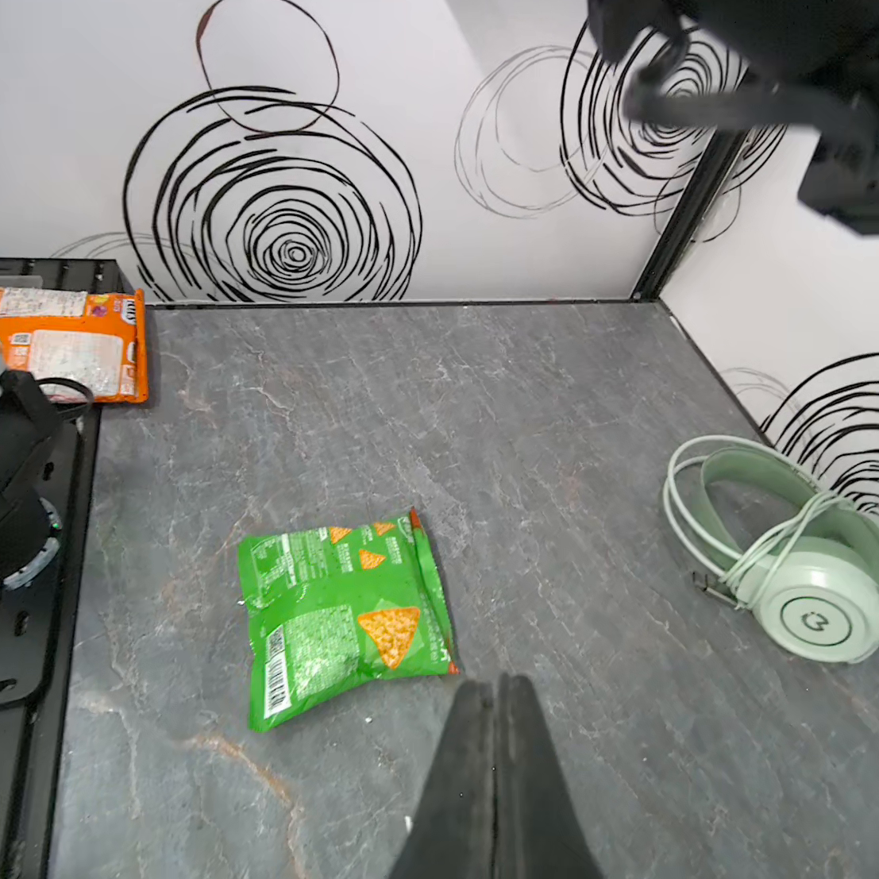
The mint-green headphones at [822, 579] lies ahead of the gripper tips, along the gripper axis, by 25.8 centimeters.
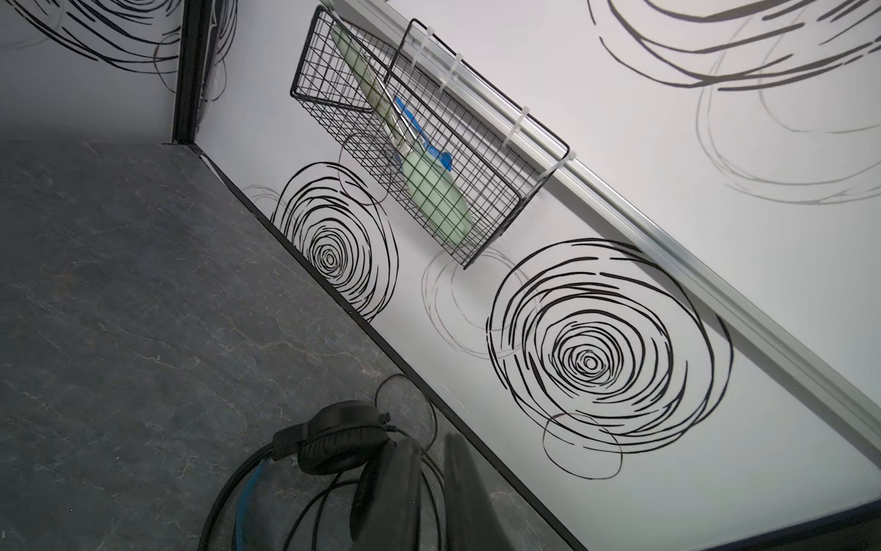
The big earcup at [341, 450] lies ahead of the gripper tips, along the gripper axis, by 16.0 centimeters.
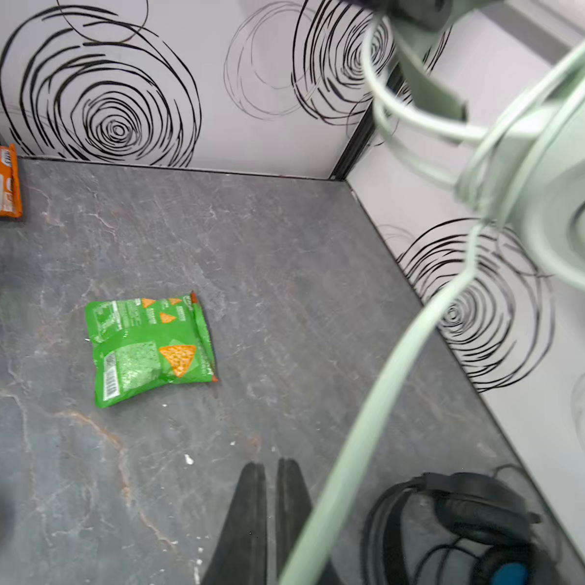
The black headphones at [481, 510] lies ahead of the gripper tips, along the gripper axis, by 16.7 centimeters.
